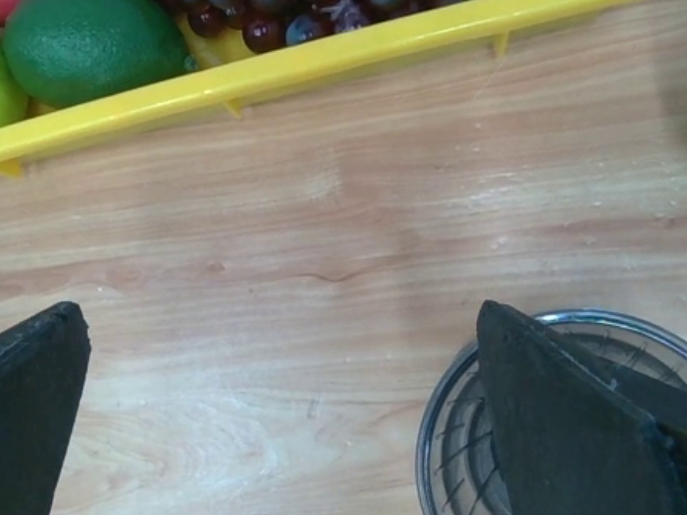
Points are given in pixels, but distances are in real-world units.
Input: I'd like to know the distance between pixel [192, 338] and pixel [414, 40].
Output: about 17.5 cm
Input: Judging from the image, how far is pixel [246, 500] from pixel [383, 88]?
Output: about 20.8 cm
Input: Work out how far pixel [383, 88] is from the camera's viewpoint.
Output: about 31.8 cm
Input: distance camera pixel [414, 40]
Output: about 25.5 cm
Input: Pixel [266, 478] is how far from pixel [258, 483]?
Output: about 0.4 cm
